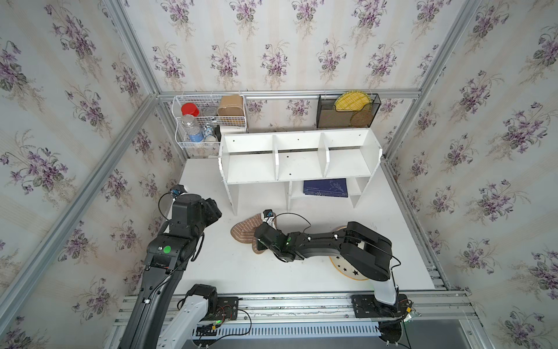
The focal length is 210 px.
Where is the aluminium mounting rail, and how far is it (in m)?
(447, 307), 0.758 m
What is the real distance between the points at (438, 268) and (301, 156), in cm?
73.7
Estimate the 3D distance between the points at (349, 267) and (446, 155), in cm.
61.8
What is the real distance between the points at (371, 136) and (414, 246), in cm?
51.0
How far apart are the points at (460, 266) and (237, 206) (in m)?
0.938
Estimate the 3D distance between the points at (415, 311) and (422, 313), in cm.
4.0
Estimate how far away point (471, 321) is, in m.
0.735
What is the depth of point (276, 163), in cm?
73.6
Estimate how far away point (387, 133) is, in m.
1.176
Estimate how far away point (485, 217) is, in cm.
73.5
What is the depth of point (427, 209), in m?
0.989
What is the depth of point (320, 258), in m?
0.863
